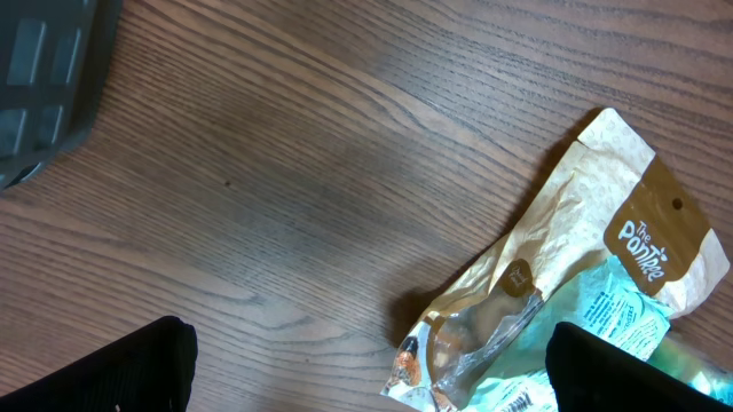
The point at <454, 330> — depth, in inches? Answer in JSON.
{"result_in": 8.9}
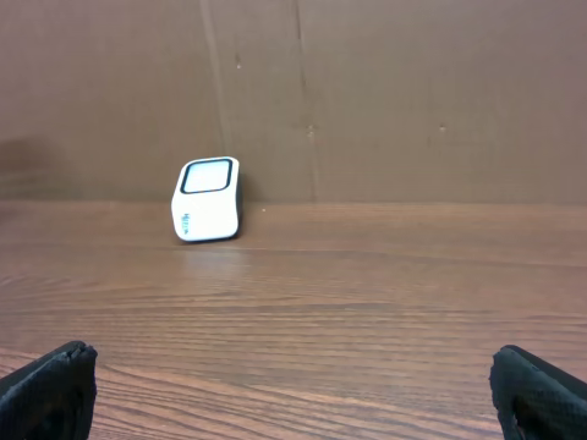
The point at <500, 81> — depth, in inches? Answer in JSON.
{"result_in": 19.8}
